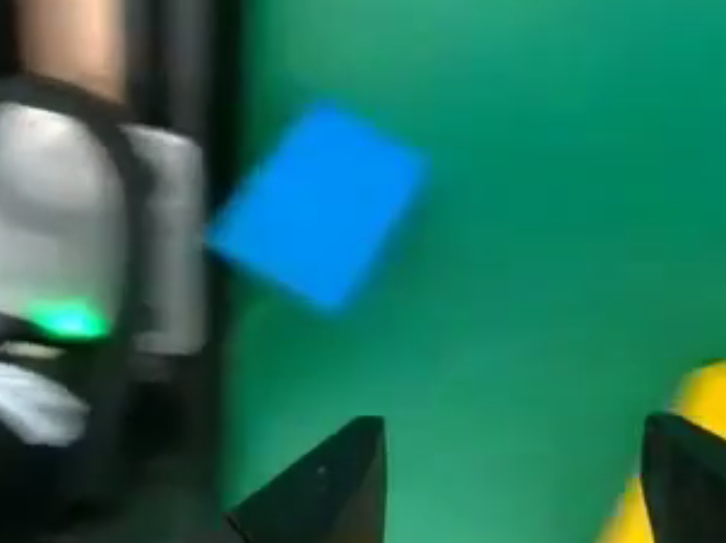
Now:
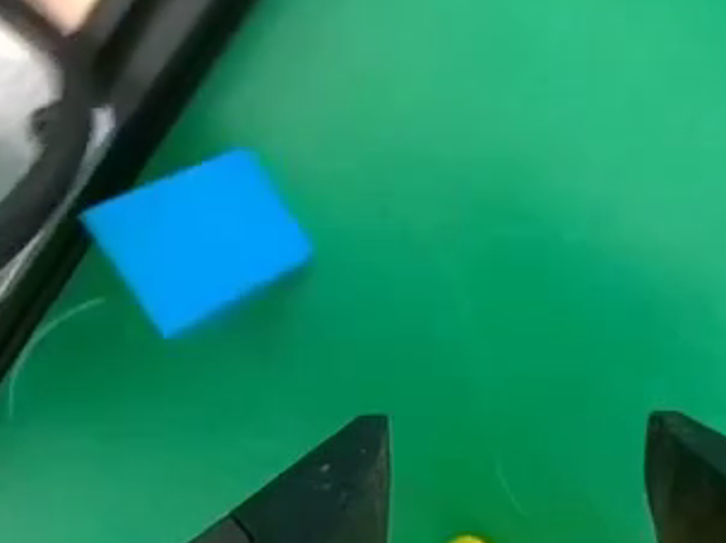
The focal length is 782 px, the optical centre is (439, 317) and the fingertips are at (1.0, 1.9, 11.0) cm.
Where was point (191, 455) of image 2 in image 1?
[411, 401]
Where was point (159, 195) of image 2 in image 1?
[264, 195]
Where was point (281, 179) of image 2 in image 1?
[368, 109]
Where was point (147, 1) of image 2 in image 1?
[159, 0]
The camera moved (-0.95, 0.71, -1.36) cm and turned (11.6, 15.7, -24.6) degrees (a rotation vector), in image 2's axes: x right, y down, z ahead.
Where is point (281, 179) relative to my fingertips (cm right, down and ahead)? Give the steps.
Same point in image 1: (368, 109)
Lens distortion: small
With the camera's turn undone = (368, 109) rotated by (-11.6, -15.7, 24.6) degrees = (217, 205)
Parallax in x = 217 - 281 = -64 px
Pixels from centre = 217 - 439 = -222 px
Depth = (focal length * move right - pixels from centre * move ahead) / parallax = (782 * (-0.95) - (-222) * (-1.36)) / (-64) = (-742.9 - 301.92) / (-64) = -1044.82 / (-64) = 16.3 cm
Right of the camera = (x - centre x) * depth / focal length = (281 - 439) * 16.3 / 782 = -3.3 cm
Down from the camera = (y - centre y) * depth / focal length = (179 - 317) * 16.3 / 782 = -2.9 cm
From the fingertips = (right, down, depth) - fingertips = (-3.3, -2.9, 16.3) - (1.0, 1.9, 11.0) = (-4.3, -4.8, 5.3) cm
Would closing now pinch that exact spot? no
